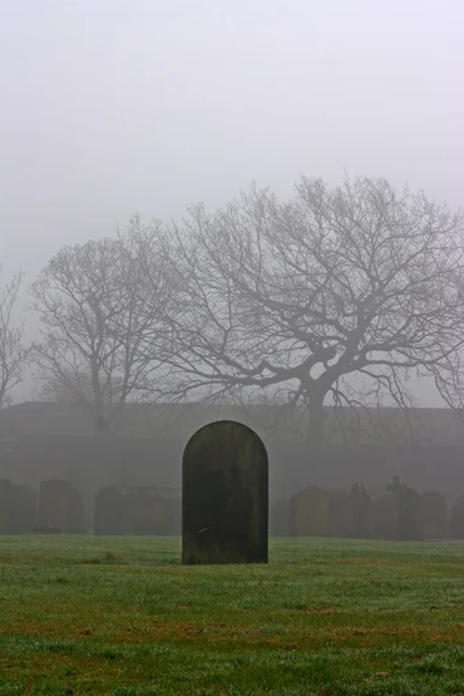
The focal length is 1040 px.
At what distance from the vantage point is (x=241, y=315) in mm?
41175

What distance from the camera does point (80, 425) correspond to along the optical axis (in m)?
56.5

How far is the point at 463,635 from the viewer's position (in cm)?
680

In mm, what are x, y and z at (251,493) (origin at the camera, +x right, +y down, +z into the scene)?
(260, 1948, 13918)

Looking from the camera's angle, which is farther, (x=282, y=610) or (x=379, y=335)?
(x=379, y=335)

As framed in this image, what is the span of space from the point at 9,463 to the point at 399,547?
27425 mm

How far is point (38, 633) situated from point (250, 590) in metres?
3.17

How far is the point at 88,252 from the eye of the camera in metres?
53.7

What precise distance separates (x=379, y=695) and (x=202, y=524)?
8.90m

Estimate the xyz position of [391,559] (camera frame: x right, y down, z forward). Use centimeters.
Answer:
(244, 324, 1587)

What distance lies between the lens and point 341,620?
302 inches

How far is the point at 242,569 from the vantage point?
40.2 ft

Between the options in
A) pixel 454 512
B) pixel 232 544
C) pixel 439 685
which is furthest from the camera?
pixel 454 512

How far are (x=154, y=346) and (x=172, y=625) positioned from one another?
34936 millimetres

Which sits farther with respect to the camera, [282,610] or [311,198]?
[311,198]

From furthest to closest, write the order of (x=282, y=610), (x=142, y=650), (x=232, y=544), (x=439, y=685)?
1. (x=232, y=544)
2. (x=282, y=610)
3. (x=142, y=650)
4. (x=439, y=685)

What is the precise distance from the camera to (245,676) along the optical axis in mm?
5444

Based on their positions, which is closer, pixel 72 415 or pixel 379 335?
pixel 379 335

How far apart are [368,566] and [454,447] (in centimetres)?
3141

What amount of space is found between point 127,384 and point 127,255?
813cm

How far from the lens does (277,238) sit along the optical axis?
4286cm

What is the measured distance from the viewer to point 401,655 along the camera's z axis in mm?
6035

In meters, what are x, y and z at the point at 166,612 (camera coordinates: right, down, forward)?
(-0.52, 2.08, 8.17)
